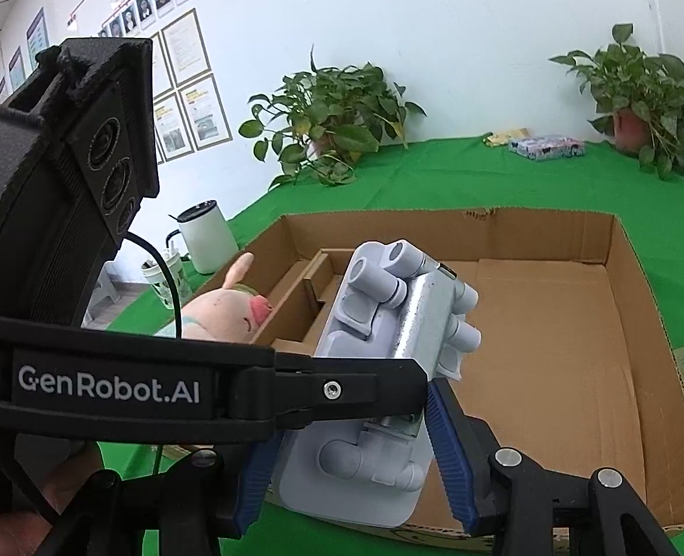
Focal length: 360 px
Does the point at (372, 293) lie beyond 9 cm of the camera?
yes
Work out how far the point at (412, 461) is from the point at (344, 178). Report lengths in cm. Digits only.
81.8
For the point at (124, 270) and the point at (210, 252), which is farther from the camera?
point at (124, 270)
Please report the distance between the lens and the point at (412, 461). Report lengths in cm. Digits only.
11.4
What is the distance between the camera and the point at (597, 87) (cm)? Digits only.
61.1
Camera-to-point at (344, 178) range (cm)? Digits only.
86.9
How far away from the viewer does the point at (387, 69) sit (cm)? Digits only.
98.6
